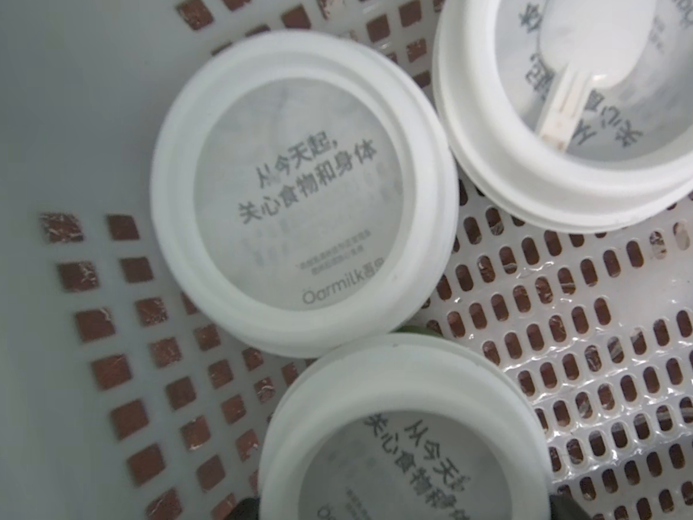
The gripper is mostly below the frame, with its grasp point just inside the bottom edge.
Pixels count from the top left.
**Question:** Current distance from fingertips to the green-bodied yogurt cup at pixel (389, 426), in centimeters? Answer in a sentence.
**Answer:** The gap from the gripper tips to the green-bodied yogurt cup at pixel (389, 426) is around 2 centimeters.

